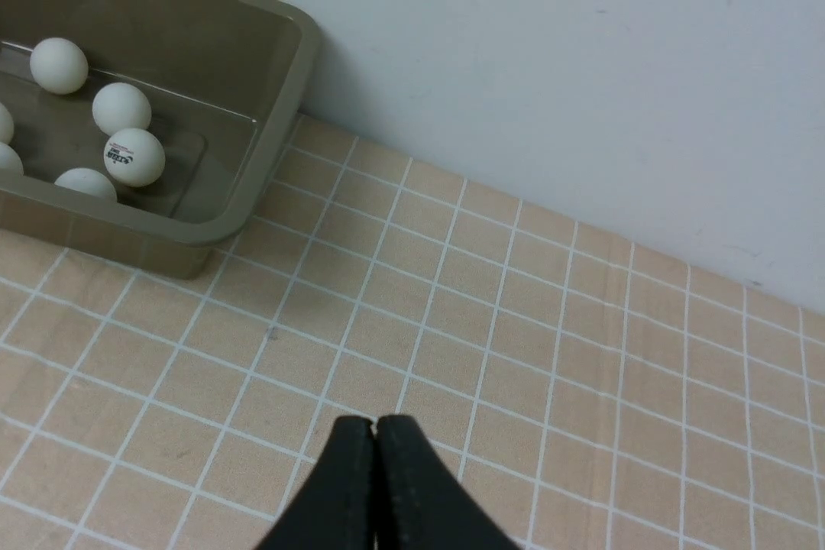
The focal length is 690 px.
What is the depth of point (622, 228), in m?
0.559
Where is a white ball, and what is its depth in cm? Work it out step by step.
Pixel: (59, 63)
Edges: (59, 37), (59, 94)
Apparent size = 94 - 37 = 57 px
Physical size ≈ 3.9 cm
Distance = focal length · physical size / apparent size = 690 · 3.9 / 57 = 47.2 cm
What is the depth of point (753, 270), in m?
0.551
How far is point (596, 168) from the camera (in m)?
0.524
